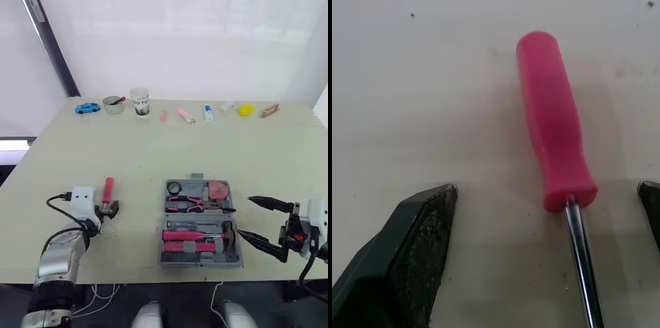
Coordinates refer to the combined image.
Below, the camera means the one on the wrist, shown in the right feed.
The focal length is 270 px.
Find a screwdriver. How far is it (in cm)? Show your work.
Location: (555, 148)
Edge pixels: (544, 184), (590, 175)
Apparent size = √((590 − 544)² + (184 − 175)²) = 47 px
Actual size ≈ 1.6 cm
Distance from the camera = focal length × actual size ÷ apparent size = 270 × 1.6 ÷ 47 = 9.2 cm
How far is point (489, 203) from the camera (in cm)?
10.4
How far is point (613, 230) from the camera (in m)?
0.100
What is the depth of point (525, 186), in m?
0.107
